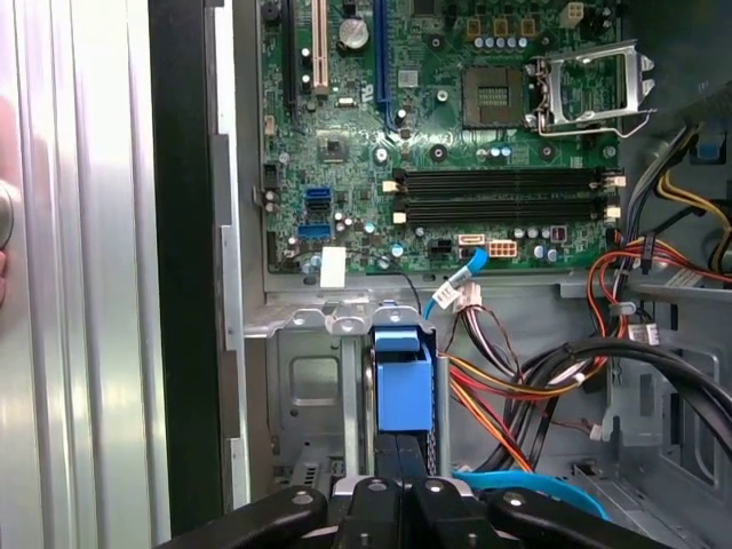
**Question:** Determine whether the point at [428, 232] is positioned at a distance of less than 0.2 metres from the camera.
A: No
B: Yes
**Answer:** A: No

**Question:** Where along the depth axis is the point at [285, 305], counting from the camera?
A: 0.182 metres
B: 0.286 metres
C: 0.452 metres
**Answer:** B: 0.286 metres

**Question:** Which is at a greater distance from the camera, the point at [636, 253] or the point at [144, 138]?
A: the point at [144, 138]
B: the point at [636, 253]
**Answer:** A: the point at [144, 138]

